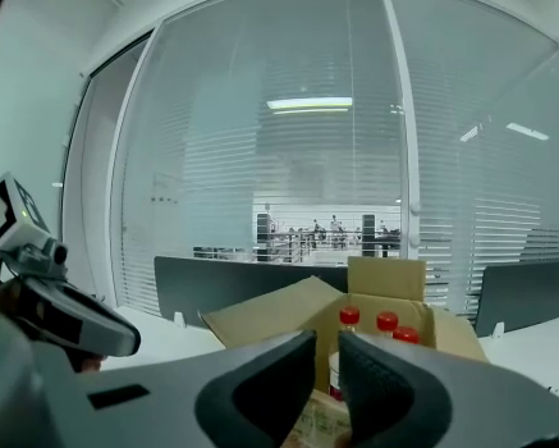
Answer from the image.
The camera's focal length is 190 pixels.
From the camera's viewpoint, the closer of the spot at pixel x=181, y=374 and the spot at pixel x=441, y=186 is the spot at pixel x=181, y=374.
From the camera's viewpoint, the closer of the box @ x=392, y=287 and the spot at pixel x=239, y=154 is the box @ x=392, y=287.
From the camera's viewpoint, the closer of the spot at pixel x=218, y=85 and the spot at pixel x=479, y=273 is the spot at pixel x=479, y=273.
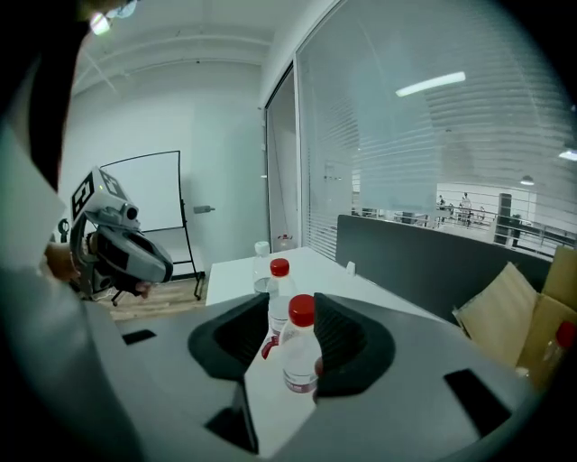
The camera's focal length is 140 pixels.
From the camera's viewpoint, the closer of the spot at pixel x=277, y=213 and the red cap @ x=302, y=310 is the red cap @ x=302, y=310.
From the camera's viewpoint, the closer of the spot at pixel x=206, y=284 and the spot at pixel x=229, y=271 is the spot at pixel x=229, y=271.
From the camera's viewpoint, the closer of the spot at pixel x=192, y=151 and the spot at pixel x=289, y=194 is the spot at pixel x=192, y=151.
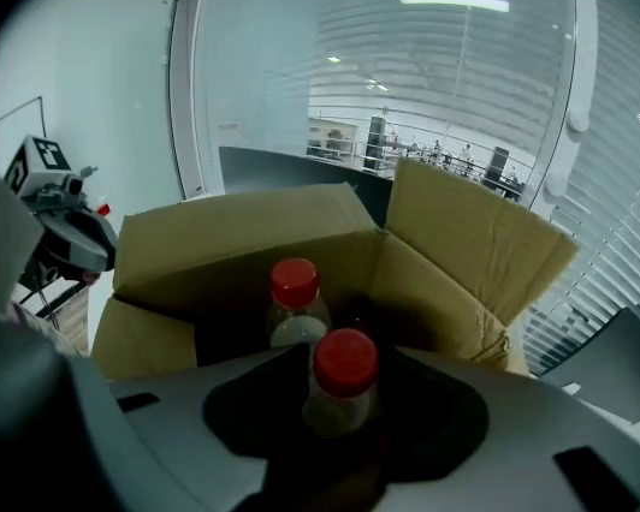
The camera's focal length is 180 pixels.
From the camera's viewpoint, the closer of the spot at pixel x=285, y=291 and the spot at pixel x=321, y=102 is the spot at pixel x=285, y=291.
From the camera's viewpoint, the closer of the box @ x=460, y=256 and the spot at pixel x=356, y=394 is the spot at pixel x=356, y=394.
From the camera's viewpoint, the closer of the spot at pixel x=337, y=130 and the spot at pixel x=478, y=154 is the spot at pixel x=478, y=154.
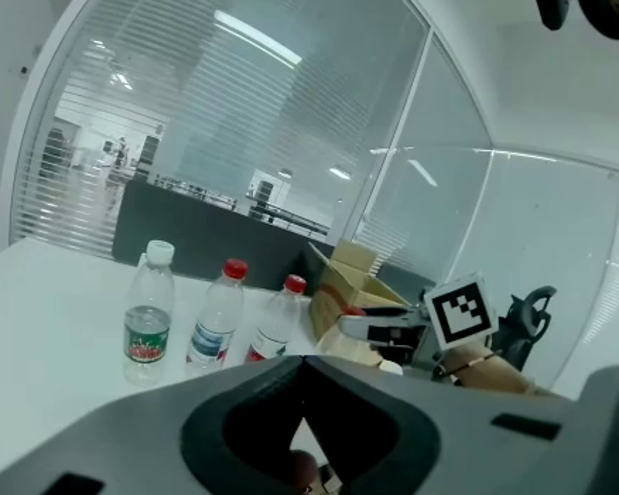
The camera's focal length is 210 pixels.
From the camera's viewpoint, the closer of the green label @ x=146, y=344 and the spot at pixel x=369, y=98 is the green label @ x=146, y=344.
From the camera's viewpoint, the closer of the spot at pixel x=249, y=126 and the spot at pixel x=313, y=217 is the spot at pixel x=249, y=126.
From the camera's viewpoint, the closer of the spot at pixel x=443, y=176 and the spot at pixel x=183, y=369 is the spot at pixel x=183, y=369.
